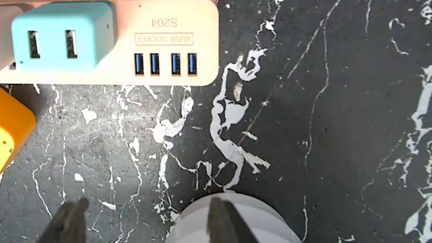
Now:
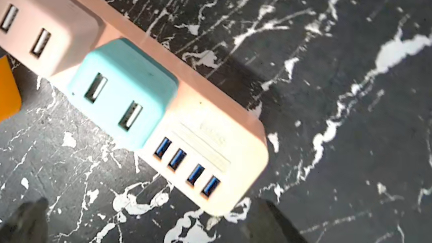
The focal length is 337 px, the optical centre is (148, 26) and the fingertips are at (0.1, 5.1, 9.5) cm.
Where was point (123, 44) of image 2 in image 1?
[50, 4]
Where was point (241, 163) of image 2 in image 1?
[200, 27]
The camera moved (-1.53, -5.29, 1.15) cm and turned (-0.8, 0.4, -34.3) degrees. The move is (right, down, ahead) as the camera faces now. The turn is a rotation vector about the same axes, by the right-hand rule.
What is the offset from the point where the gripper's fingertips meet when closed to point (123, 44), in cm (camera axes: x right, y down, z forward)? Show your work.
Match in image 1: (50, 4)
Lens distortion: small
Without the rotation = (50, 4) rotated by (0.8, -0.4, 34.3) degrees = (78, -53)
Disparity in y = -53 − 44 = -97 px
Pixels from centre = -53 − 26 = -79 px
Depth = (focal length × move down − pixels from centre × move ahead) ÷ disparity = (337 × (-5.29) − (-79) × 1.15) ÷ (-97) = (-1782.73 − (-90.85)) ÷ (-97) = -1691.88 ÷ (-97) = 17.4 cm
Right of the camera = (x − centre x) × depth ÷ focal length = (123 − 148) × 17.4 ÷ 337 = -1.3 cm
Down from the camera = (y − centre y) × depth ÷ focal length = (44 − 26) × 17.4 ÷ 337 = 0.9 cm
Offset = (right, down, depth) − fingertips = (-1.3, 0.9, 17.4) − (0.1, 5.1, 9.5) = (-1.4, -4.2, 7.9) cm
Between the fingers? no
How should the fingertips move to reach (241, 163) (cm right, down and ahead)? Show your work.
Match in image 1: (200, 27)
Lens distortion: small, but non-square pixels can throw off triangulation
Depth by eye ≈ 17.8 cm
Right of the camera ≈ 5.0 cm
Down from the camera ≈ 6.8 cm
Offset = (right, down, depth) − fingertips = (5.0, 6.8, 17.8) − (0.1, 5.1, 9.5) = (4.9, 1.7, 8.3) cm
Between the fingers? no
